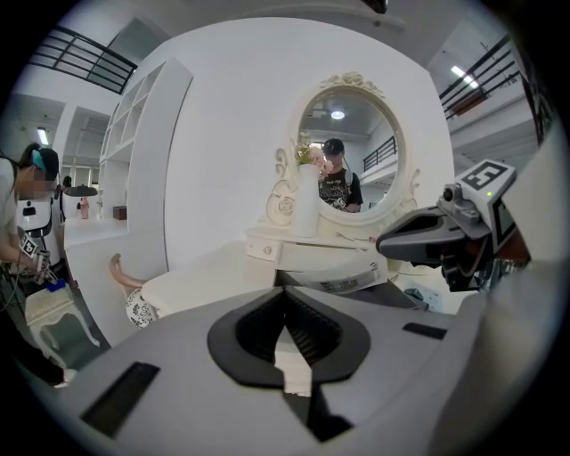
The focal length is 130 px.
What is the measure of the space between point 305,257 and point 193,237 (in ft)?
2.118

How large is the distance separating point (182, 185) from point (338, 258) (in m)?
0.834

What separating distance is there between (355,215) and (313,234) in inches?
7.55

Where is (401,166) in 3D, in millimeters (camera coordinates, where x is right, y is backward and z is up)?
(492, -431, 247)

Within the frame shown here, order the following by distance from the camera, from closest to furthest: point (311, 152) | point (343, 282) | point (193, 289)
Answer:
1. point (343, 282)
2. point (193, 289)
3. point (311, 152)

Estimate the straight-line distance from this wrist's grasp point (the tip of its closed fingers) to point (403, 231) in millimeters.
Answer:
152

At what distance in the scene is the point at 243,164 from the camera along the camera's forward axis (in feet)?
1.772

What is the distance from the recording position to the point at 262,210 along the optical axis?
0.542m

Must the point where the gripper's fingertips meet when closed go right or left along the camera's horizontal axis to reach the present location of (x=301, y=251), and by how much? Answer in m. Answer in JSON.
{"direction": "right", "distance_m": 0.037}

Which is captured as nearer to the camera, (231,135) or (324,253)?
(324,253)

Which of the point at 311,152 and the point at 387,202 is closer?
the point at 311,152

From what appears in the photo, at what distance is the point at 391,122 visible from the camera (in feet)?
1.351

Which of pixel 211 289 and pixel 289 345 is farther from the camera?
pixel 211 289

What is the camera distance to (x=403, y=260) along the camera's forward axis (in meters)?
0.123

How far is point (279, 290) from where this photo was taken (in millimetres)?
99

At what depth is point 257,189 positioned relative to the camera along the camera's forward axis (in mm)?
537

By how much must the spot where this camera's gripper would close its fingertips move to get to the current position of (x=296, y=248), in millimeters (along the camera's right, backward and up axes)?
(24, -246, -12)

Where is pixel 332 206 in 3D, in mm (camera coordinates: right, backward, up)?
(193, -511, 74)

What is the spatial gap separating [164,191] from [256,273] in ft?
2.714

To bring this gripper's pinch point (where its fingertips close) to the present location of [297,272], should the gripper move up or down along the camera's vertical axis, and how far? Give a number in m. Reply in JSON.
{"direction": "down", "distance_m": 0.034}

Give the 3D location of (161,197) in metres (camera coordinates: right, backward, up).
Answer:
(-0.759, -0.653, 0.170)

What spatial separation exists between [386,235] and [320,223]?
1.211ft

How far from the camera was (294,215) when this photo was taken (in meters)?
0.442

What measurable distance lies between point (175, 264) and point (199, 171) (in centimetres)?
61.3

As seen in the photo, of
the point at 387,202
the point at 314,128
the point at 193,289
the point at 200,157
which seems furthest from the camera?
the point at 200,157

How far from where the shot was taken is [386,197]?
461 millimetres

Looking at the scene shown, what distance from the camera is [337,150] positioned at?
504mm
